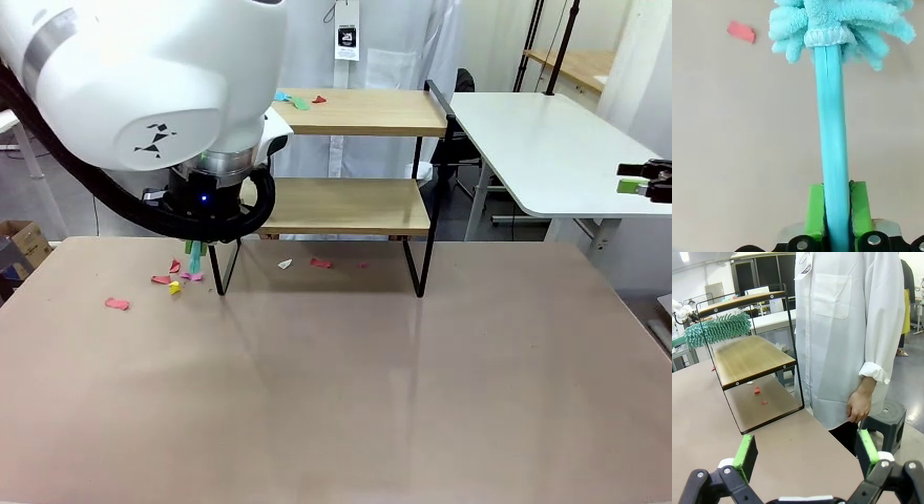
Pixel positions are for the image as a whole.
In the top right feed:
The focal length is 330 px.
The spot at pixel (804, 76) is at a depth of 16.2 in.
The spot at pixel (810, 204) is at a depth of 5.0 in.
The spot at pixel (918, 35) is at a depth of 13.8 in.
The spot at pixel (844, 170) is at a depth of 4.9 in.
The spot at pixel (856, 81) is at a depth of 15.1 in.
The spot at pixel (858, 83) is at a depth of 15.0 in.
